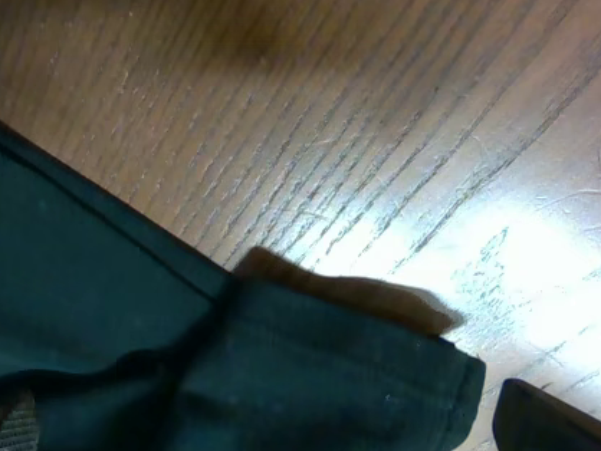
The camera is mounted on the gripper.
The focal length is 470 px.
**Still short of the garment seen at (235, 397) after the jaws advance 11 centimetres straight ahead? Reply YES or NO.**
NO

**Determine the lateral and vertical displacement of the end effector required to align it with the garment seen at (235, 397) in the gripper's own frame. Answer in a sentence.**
Go 1.0 centimetres to the left and 4.4 centimetres down.

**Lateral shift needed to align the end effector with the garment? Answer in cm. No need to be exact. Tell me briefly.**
1 centimetre left to line up with the garment.

